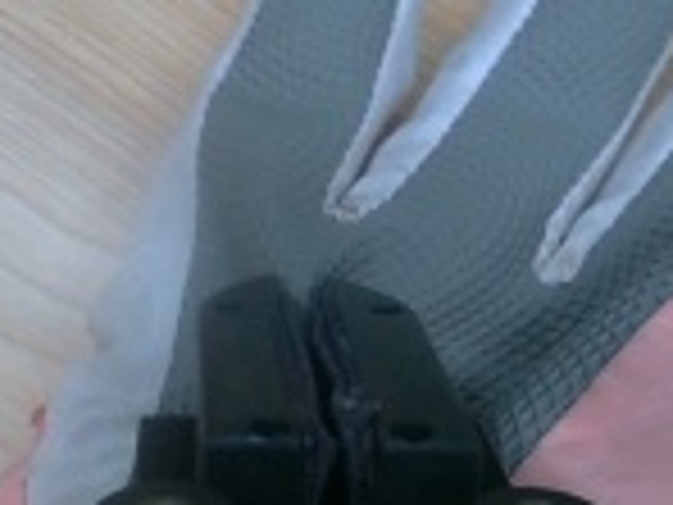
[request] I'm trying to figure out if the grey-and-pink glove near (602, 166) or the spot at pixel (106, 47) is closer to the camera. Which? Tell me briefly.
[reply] The grey-and-pink glove near (602, 166).
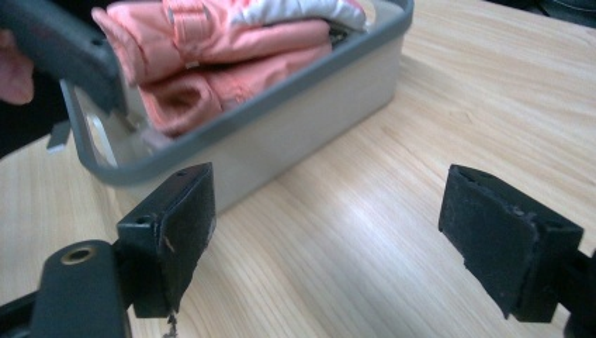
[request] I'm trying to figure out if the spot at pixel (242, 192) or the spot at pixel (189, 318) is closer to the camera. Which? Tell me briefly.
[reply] The spot at pixel (189, 318).
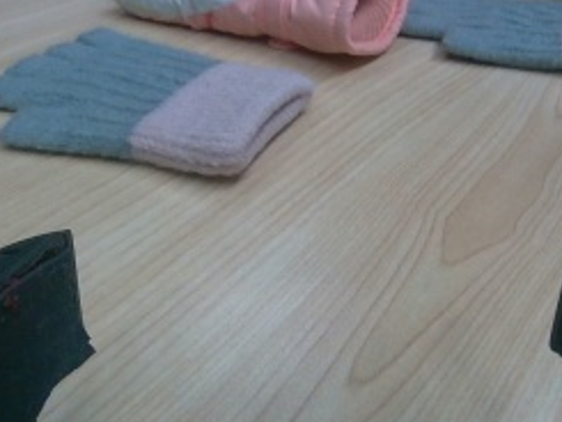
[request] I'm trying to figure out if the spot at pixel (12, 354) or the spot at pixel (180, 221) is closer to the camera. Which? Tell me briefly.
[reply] The spot at pixel (12, 354).
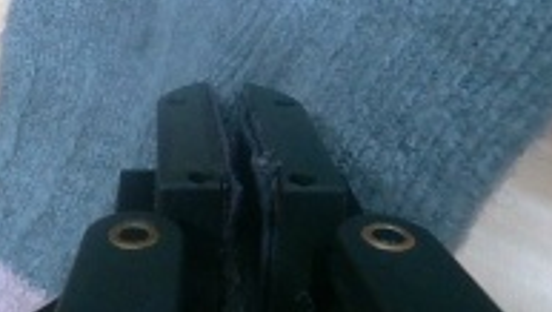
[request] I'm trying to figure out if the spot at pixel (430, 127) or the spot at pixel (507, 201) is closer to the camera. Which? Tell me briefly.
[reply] The spot at pixel (430, 127).
